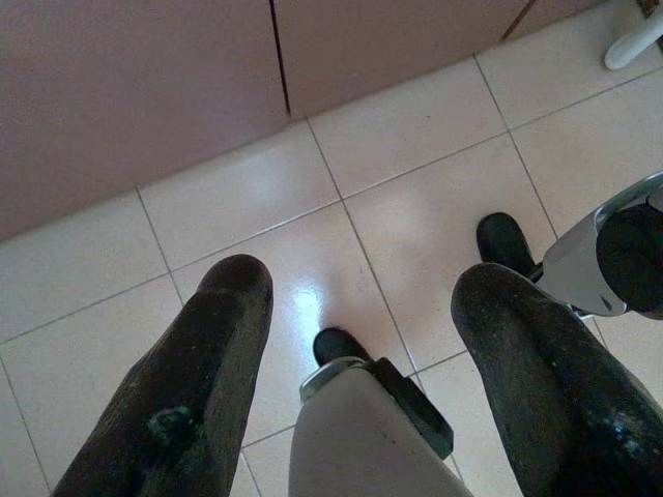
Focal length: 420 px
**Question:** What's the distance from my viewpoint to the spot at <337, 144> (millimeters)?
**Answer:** About 669 mm

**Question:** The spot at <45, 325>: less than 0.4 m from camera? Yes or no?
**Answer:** No

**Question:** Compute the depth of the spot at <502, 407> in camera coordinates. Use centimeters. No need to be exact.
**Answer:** About 8 cm

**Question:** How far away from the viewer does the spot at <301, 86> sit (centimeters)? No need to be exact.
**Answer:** About 55 cm

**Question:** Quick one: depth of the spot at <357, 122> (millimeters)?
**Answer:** About 670 mm

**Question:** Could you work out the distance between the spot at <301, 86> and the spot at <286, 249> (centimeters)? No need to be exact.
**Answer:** About 24 cm

